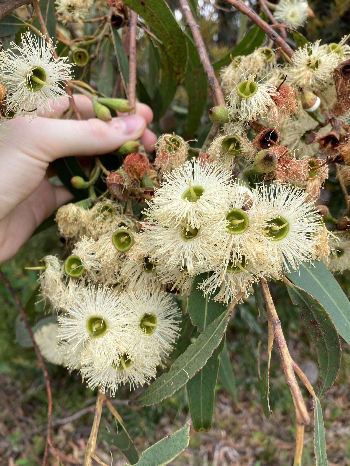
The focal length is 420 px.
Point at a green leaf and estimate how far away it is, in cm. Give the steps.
Pixel: (319, 336)
Edge pixels: (298, 286), (333, 383)
Span in pixels = sqrt((333 - 298)**2 + (383 - 286)**2) = 103 px
True span ~ 4.9 cm
Depth = focal length * true span / span in pixels = 420 * 4.9 / 103 = 20.0 cm
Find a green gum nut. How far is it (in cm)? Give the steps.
Pixel: (116, 104)
Edge pixels: (97, 99), (133, 109)
Span in pixels = sqrt((133 - 97)**2 + (109 - 99)**2) = 37 px
True span ~ 2.2 cm
Depth = focal length * true span / span in pixels = 420 * 2.2 / 37 = 25.0 cm
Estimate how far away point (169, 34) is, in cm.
25.4
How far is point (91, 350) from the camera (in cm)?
21.6
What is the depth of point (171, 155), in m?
0.221
